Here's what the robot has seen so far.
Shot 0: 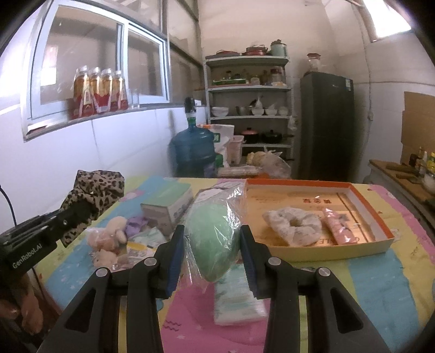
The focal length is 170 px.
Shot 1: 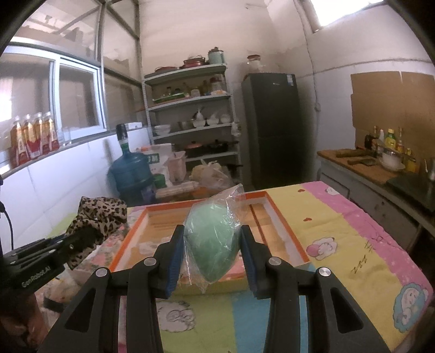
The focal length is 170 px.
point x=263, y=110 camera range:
164.7 cm.
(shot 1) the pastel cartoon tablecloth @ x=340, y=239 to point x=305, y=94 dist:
201.6 cm.
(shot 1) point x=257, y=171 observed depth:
198.4 cm.
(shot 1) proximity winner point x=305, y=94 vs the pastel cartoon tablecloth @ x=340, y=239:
The pastel cartoon tablecloth @ x=340, y=239.
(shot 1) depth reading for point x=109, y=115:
115.8 cm.
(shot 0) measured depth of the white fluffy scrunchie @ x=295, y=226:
26.2 cm.
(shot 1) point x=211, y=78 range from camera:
194.5 cm.
